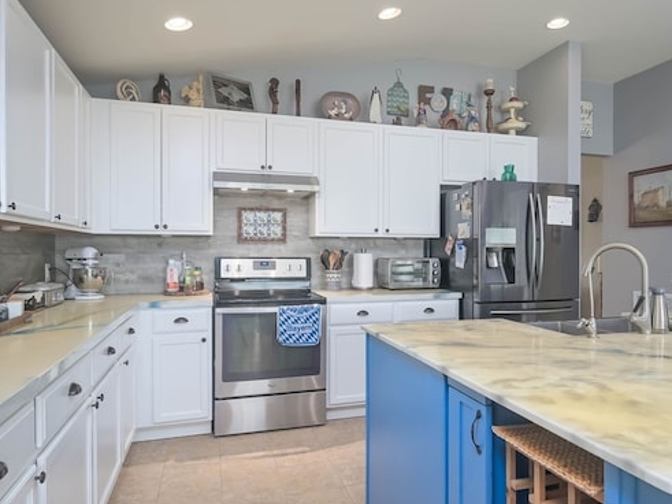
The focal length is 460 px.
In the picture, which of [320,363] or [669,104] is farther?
[669,104]

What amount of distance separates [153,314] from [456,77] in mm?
3293

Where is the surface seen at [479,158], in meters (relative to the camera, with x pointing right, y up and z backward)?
(1.25, 0.81, -3.90)

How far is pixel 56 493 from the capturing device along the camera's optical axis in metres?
1.46

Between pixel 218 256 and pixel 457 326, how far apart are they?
2234 millimetres

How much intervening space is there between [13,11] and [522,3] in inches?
117

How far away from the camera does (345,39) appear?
3332mm

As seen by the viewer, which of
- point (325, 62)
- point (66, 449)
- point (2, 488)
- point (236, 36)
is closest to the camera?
point (2, 488)

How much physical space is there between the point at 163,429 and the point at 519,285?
267 cm

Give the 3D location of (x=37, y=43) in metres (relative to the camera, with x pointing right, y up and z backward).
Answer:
(-1.29, 0.91, -2.06)

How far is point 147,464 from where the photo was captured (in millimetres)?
2732

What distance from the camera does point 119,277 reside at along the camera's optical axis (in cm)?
351

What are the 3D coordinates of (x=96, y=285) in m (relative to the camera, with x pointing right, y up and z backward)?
(-1.57, -0.22, -3.12)

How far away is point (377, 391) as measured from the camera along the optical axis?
195 cm

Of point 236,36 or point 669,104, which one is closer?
point 236,36

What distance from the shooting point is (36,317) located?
2293 mm

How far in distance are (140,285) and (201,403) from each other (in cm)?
105

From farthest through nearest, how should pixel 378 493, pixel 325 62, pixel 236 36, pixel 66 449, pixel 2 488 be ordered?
1. pixel 325 62
2. pixel 236 36
3. pixel 378 493
4. pixel 66 449
5. pixel 2 488

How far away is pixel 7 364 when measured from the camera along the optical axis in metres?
1.39

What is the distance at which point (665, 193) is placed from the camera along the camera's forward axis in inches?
155

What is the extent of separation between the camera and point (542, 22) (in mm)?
3379

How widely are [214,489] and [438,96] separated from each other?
3528 millimetres

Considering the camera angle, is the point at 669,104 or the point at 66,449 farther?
the point at 669,104
